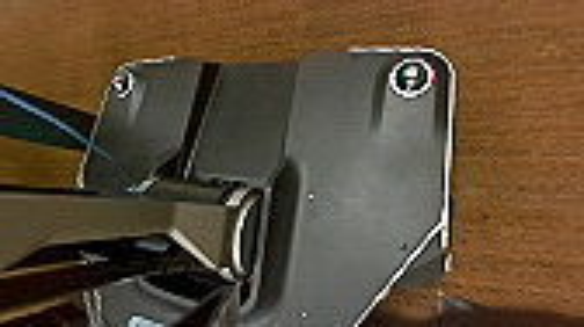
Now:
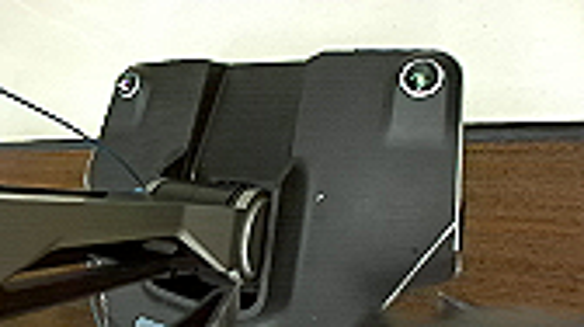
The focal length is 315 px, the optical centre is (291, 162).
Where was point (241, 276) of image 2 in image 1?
[231, 272]
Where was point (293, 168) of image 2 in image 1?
[286, 167]
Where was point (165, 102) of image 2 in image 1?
[158, 102]
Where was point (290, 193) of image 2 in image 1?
[282, 190]
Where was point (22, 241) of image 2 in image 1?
[14, 238]
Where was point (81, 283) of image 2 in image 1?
[71, 280]
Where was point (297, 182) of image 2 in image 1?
[289, 180]
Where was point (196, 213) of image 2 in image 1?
[188, 211]
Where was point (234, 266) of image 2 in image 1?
[225, 262]
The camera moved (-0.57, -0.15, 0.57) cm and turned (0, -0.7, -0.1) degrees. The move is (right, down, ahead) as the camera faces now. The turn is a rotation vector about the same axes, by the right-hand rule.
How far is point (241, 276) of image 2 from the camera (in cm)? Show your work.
In image 1: (231, 272)
Lens distortion: small
Without the rotation = (231, 272) rotated by (0, 0.7, 0.1) degrees = (235, 272)
Shift in x = 235 - 241 = -6 px, too small to triangulate
Depth: about 39.1 cm
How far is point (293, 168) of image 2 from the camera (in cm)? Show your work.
In image 1: (286, 167)
Lens distortion: small
Without the rotation = (286, 167) rotated by (0, 0.7, 0.1) degrees = (290, 167)
Shift in x = 290 - 293 = -3 px, too small to triangulate
Depth: about 46.0 cm
